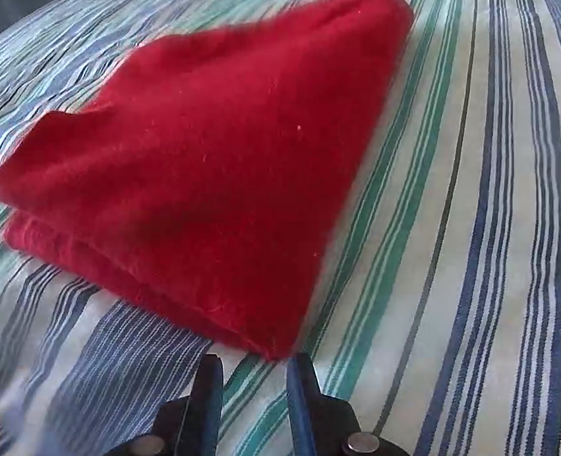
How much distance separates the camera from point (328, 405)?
~8.9 centimeters
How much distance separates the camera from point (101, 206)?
~15.6 centimeters
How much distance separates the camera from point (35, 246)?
~18.0 centimeters
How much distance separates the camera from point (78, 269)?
~16.6 centimeters
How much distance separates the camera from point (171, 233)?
~14.3 centimeters
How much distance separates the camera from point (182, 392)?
~12.8 centimeters
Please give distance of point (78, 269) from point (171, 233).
~5.8 centimeters
